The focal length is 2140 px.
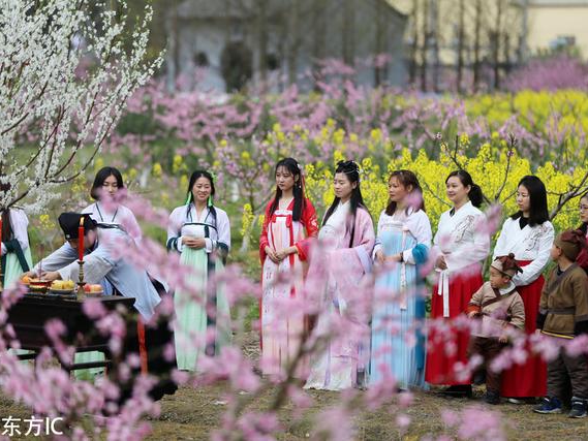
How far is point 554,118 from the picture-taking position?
28080 mm

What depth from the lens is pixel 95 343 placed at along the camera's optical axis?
477 inches

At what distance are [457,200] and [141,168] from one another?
24312mm

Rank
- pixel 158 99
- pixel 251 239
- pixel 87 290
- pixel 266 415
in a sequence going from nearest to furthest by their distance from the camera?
pixel 266 415, pixel 87 290, pixel 251 239, pixel 158 99

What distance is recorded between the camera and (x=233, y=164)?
2814 centimetres

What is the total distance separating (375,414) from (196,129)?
96.3ft

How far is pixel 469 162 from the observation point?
19.7 m

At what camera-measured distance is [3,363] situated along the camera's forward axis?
7.97 m

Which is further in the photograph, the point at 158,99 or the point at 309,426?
the point at 158,99

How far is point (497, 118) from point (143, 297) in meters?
30.9

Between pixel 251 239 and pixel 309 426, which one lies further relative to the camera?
pixel 251 239

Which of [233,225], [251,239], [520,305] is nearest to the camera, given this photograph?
[520,305]

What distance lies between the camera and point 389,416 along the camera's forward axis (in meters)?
13.5

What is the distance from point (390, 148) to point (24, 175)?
12.9 m

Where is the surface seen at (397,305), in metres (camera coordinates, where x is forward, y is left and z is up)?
(15.34, -0.74, -0.61)

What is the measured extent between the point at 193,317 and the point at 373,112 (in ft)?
76.1

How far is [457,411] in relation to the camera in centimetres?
1388

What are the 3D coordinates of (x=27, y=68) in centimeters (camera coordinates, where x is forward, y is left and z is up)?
(1270, 158, 90)

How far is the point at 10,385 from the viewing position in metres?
7.54

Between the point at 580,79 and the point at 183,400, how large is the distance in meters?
58.1

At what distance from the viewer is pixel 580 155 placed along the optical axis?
25.5 metres

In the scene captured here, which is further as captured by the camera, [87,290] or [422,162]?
[422,162]

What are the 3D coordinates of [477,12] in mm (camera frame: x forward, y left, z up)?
(71944, -6189, 6988)
